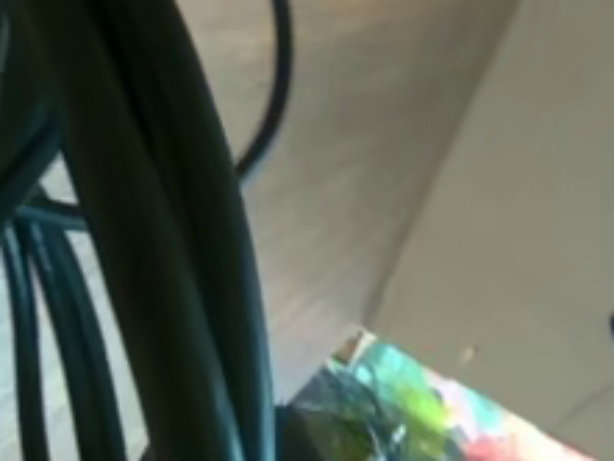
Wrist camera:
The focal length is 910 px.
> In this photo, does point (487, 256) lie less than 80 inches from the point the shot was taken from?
yes
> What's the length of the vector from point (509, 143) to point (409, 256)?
6.5 inches
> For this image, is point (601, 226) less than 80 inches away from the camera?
yes
